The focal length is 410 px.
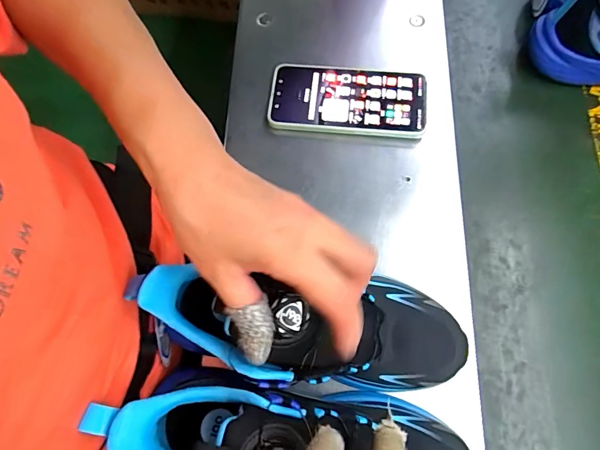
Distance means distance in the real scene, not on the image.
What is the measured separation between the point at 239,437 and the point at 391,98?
338 mm

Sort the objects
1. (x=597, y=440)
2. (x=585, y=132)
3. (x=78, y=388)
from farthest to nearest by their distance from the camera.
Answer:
(x=585, y=132) → (x=597, y=440) → (x=78, y=388)

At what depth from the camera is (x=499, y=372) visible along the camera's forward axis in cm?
36.0

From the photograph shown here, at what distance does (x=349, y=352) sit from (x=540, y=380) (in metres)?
0.238

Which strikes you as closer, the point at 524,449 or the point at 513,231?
the point at 524,449

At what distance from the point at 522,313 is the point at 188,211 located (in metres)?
0.327

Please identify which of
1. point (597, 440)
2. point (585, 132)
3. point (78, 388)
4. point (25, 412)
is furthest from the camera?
point (585, 132)

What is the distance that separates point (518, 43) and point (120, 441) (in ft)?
1.859

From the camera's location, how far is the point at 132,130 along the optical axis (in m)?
0.211

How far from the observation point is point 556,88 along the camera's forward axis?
45.6 cm

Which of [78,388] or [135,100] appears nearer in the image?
[135,100]

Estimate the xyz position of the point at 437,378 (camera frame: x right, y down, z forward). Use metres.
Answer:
(0.102, 0.113, 0.298)

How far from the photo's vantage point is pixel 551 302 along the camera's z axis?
1.234 ft

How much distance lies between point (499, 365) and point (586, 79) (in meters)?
0.328

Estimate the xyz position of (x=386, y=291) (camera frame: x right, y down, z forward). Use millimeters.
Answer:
(68, 52, 317)

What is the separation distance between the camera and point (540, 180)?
1.364ft

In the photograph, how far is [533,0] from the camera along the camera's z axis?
0.473 meters

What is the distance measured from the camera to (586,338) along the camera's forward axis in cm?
36.5

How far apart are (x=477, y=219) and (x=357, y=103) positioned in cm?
16.9

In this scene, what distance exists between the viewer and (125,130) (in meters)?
0.213

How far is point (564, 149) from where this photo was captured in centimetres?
42.9

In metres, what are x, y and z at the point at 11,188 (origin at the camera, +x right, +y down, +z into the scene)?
(-0.127, -0.016, 0.183)

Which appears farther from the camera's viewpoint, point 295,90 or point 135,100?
point 295,90
